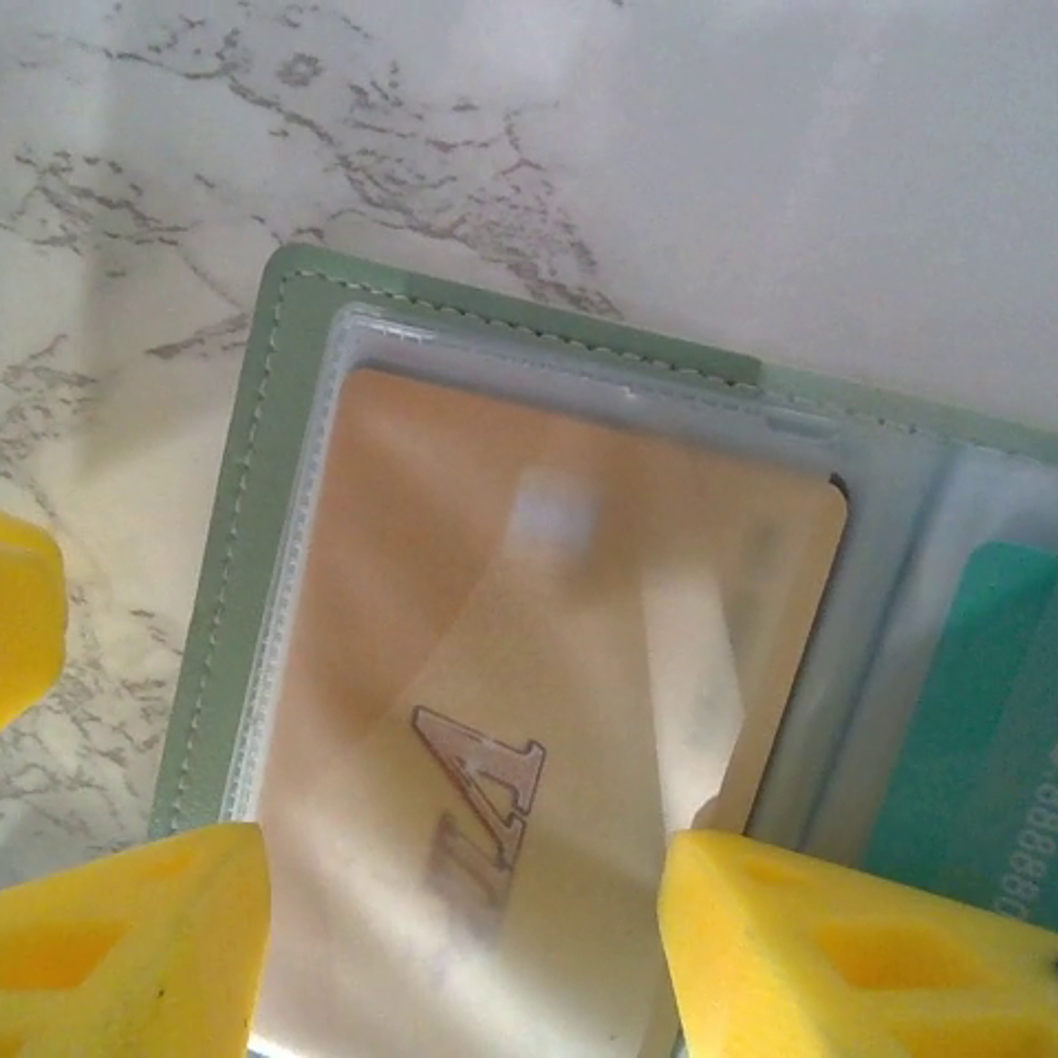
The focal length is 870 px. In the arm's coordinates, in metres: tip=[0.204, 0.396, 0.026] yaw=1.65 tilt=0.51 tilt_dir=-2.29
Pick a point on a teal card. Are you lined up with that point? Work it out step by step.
Teal card: at (1039, 726)
Going straight down, the gripper lands at: (489, 849)
Offset right in the image ≈ 0.054 m
Offset up in the image ≈ 0.019 m
Image right, in the arm's axes = (cos(yaw), sin(yaw)) = (cos(1.65), sin(1.65)) = (-0.079, 0.997)
Image up, in the arm's axes = (-sin(yaw), cos(yaw)) = (-0.997, -0.079)
Move = offset right × image right + offset up × image up = 0.054 × (-0.079, 0.997) + 0.019 × (-0.997, -0.079) = (-0.023, 0.052) m
Goal = tip + move = (0.204, 0.396) + (-0.023, 0.052) = (0.181, 0.448) m
Distance to move = √((-0.023)² + 0.052²) = 0.057 m
Lined up (within 0.02 m)? 0.057 ≥ 0.02, so no
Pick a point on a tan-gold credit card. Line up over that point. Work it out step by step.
Tan-gold credit card: at (532, 618)
Going straight down, the gripper lands at: (489, 849)
Offset right in the image ≈ 0.005 m
Offset up in the image ≈ 0.027 m
Image right, in the arm's axes = (cos(yaw), sin(yaw)) = (cos(1.65), sin(1.65)) = (-0.079, 0.997)
Image up, in the arm's axes = (-sin(yaw), cos(yaw)) = (-0.997, -0.079)
Move = offset right × image right + offset up × image up = 0.005 × (-0.079, 0.997) + 0.027 × (-0.997, -0.079) = (-0.027, 0.003) m
Goal = tip + move = (0.204, 0.396) + (-0.027, 0.003) = (0.177, 0.399) m
Distance to move = √((-0.027)² + 0.003²) = 0.027 m
Lined up to begin with (within 0.02 m)? 0.027 ≥ 0.02, so no
